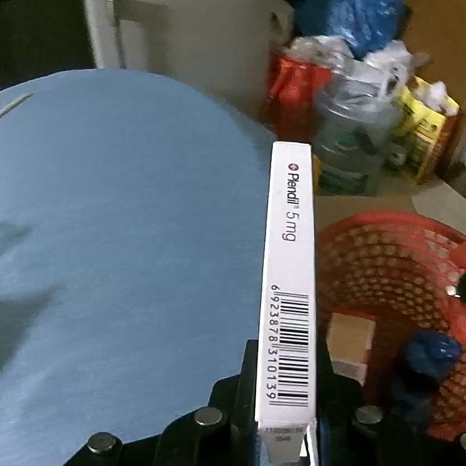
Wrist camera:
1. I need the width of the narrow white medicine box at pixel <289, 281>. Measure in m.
Roughly 0.015 m.
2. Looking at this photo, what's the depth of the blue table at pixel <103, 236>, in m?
Roughly 0.248 m.
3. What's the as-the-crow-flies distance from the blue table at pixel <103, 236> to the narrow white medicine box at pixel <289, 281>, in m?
Roughly 0.209 m.
